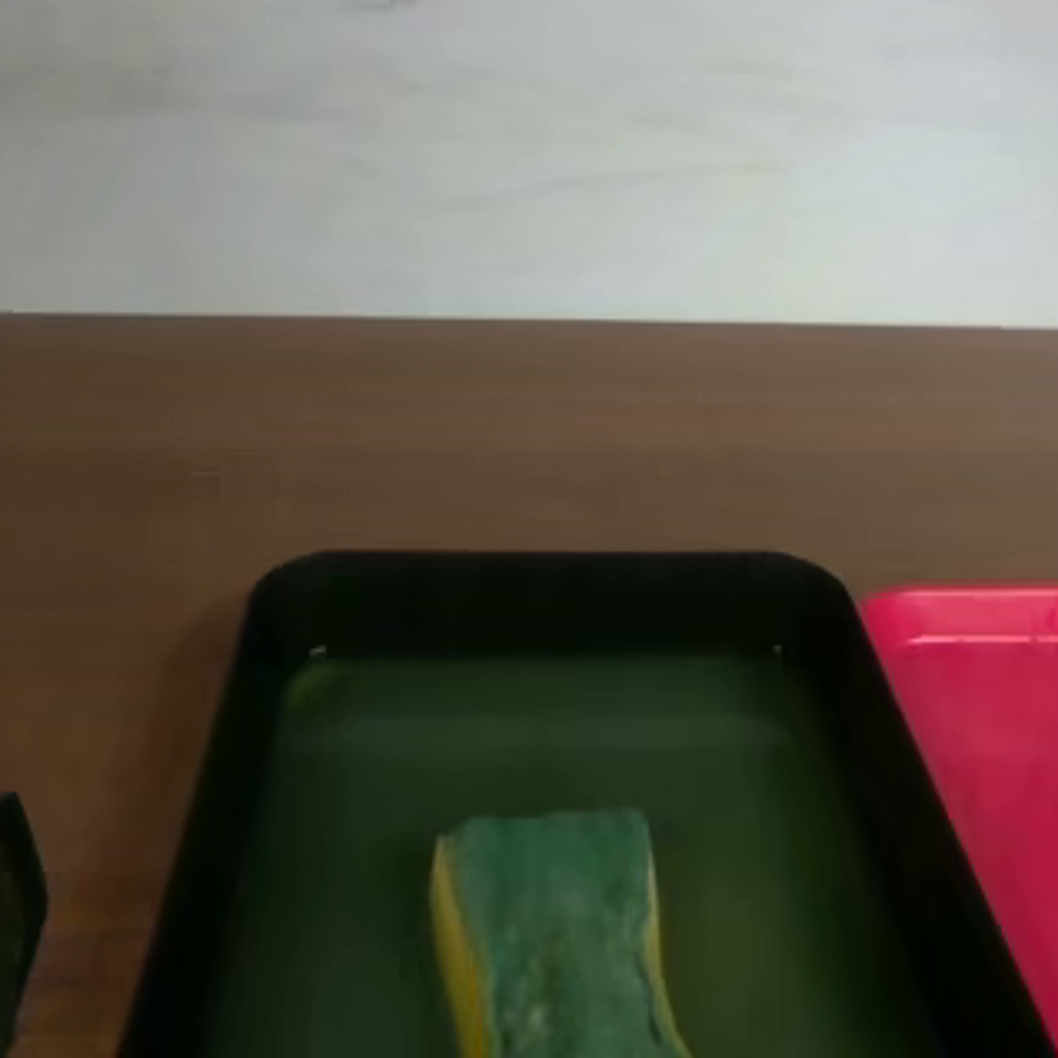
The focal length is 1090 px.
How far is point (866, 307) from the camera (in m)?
0.648
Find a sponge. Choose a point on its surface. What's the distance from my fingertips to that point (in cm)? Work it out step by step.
Where the fingertips would meet: at (569, 844), depth ≈ 9.5 cm
Sponge: at (560, 926), depth ≈ 25.1 cm
Ahead = object depth − fingertip depth = 25.1 − 9.5 = 15.6 cm
Right of the fingertips ≈ -0.4 cm
Down from the fingertips ≈ 7.4 cm
Total distance = √(ahead² + right² + down²) = √(15.6² + (-0.4)² + 7.4²) = 17.3 cm
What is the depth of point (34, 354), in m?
0.558
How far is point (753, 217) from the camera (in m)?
0.614
